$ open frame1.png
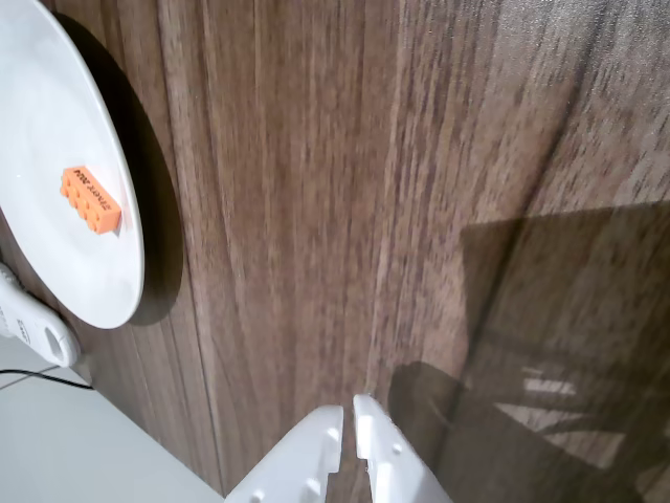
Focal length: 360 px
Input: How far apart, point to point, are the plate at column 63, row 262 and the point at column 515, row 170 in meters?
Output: 0.300m
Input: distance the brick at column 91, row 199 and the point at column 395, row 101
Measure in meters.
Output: 0.174m
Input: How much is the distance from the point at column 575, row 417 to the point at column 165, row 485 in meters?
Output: 0.352m
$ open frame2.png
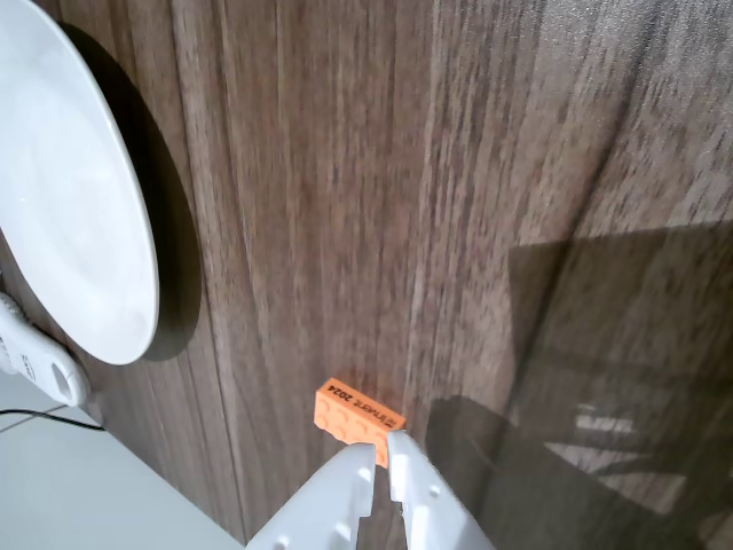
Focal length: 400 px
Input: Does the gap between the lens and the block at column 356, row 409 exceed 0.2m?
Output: no
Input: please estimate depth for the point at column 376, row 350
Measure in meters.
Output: 0.148m
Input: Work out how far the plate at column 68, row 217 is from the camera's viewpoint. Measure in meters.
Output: 0.252m
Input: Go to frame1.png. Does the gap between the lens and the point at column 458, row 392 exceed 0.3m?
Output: no
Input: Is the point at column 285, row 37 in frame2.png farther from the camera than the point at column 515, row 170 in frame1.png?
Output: yes
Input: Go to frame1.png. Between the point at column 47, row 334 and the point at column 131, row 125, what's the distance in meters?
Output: 0.304m
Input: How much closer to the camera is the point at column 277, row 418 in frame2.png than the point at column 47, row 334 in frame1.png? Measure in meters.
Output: 0.180m
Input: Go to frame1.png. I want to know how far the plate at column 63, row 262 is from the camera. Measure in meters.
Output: 0.276m
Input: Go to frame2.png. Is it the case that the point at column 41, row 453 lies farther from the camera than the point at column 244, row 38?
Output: yes
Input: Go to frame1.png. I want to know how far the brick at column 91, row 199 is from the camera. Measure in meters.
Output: 0.202m
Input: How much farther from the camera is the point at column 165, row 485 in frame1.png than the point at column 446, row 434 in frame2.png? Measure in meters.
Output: 0.200m
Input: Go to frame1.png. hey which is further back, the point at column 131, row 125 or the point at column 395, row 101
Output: the point at column 131, row 125
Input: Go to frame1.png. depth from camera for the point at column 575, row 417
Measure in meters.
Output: 0.106m
